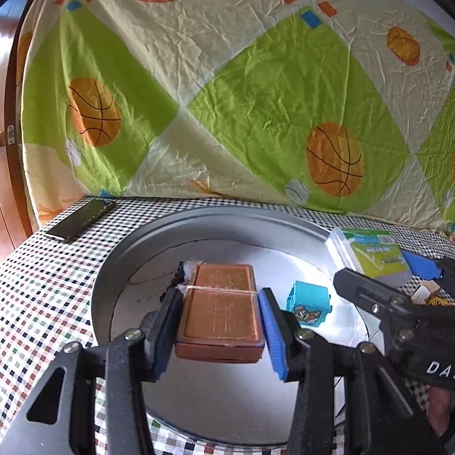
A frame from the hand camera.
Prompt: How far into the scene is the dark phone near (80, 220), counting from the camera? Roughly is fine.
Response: ~34 cm

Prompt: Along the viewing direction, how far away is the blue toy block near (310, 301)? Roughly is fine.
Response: ~18 cm

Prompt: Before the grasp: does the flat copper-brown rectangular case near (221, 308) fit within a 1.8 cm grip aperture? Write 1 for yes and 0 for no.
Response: 0

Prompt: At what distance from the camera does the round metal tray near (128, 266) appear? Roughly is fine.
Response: ~21 cm

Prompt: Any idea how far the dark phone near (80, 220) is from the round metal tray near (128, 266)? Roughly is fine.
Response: ~22 cm

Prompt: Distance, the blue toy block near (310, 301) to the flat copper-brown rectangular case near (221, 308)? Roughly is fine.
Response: ~11 cm

